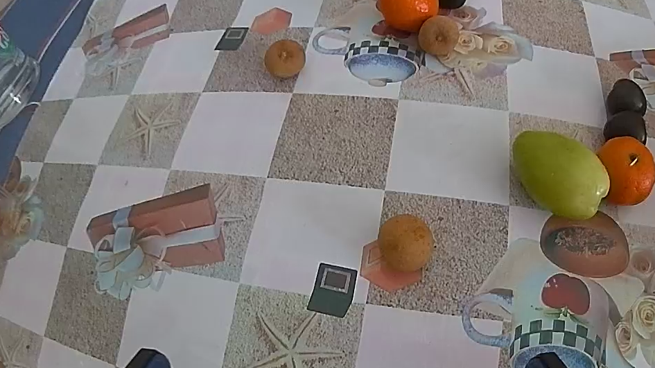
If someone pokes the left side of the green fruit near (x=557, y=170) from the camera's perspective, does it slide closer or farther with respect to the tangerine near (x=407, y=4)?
farther

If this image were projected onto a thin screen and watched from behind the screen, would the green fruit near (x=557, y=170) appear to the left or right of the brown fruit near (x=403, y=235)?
left

